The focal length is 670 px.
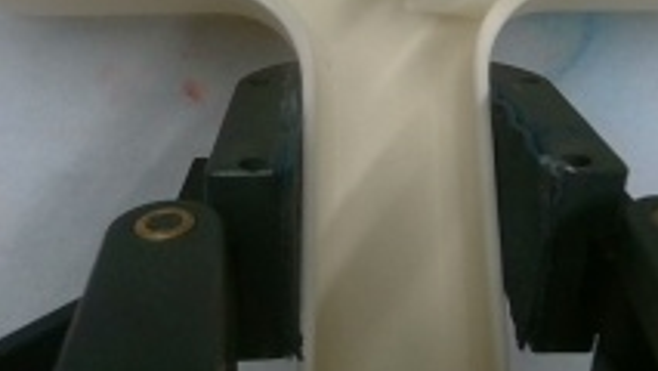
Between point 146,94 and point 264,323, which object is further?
point 146,94

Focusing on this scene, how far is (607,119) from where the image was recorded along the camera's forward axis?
0.12 m

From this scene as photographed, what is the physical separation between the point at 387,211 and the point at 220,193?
0.102 feet

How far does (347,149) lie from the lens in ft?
0.31

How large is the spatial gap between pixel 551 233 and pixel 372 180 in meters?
0.03

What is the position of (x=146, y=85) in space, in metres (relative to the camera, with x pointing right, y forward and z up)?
(-0.032, 0.117, 0.018)

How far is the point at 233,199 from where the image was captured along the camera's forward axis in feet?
0.22

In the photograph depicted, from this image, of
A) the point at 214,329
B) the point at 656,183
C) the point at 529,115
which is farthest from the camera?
the point at 656,183

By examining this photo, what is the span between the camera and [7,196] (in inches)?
4.61

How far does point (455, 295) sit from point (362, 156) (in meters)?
0.02

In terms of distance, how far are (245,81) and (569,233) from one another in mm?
47

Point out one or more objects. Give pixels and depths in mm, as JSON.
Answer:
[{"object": "dustpan", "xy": [400, 258], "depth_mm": 90}]

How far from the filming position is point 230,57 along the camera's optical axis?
117mm

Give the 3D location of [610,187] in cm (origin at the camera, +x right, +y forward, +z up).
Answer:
(2.7, 6.3, 0.0)

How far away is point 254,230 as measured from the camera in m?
0.07

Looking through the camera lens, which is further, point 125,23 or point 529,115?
point 125,23

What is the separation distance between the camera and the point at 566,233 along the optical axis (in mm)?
65

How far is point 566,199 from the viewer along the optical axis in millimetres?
64
